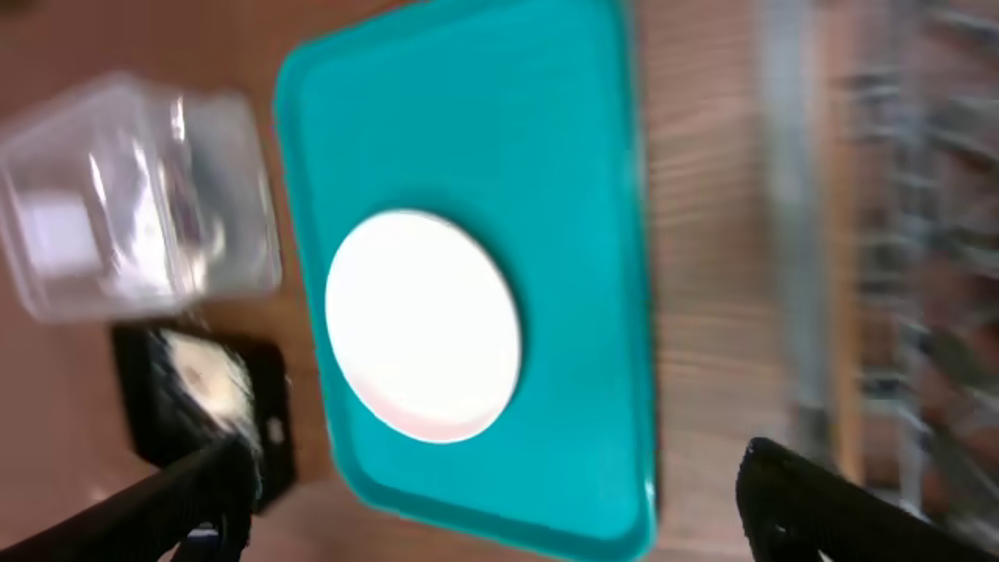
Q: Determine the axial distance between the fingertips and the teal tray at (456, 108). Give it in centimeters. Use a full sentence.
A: To be level with the teal tray at (456, 108), the gripper must still advance 31.2 cm.
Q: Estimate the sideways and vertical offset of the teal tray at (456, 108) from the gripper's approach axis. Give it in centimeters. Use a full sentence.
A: In the gripper's own frame, pointing the fingers straight at the teal tray at (456, 108) calls for a shift of 3.0 cm left and 3.2 cm up.
